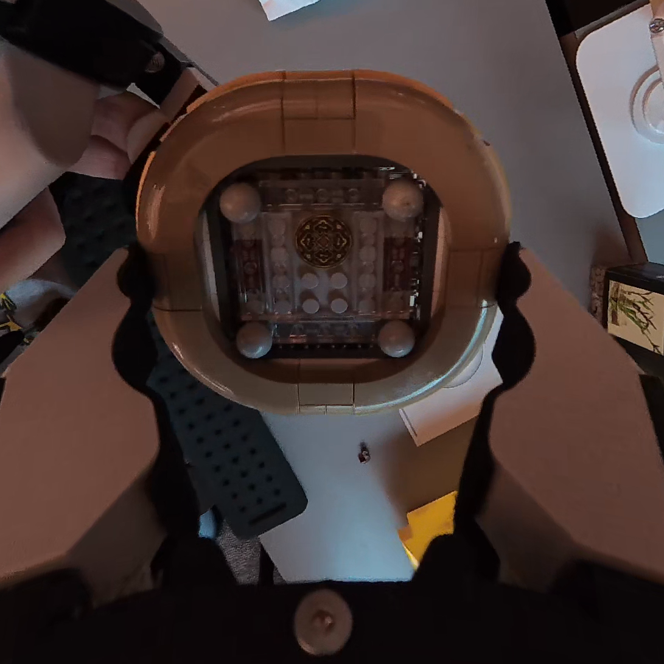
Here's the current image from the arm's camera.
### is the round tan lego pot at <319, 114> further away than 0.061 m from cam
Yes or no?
Yes

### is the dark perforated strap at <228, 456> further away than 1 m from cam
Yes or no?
No

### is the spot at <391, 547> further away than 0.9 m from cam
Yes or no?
No

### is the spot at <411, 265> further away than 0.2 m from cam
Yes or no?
No

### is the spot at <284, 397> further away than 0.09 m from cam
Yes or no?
Yes

